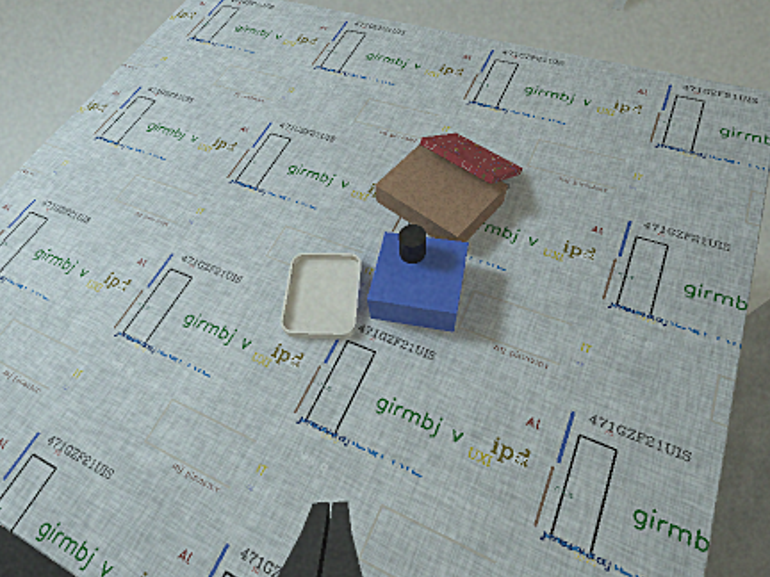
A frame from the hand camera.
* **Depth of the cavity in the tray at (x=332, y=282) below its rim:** 0.3 inches
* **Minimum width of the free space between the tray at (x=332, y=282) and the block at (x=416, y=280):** 0.5 inches
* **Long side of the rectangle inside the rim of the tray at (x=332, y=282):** 3.7 inches
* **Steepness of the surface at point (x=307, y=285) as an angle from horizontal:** 0 degrees
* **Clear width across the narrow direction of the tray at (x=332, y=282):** 2.9 inches
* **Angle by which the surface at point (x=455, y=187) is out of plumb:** 90 degrees
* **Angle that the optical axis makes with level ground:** 60 degrees
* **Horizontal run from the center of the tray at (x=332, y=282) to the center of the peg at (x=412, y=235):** 3.9 inches
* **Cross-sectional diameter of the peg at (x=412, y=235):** 1.0 inches
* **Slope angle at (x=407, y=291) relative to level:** 0 degrees
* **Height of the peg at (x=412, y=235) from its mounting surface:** 1.2 inches
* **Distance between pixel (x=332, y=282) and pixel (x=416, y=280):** 4.0 inches
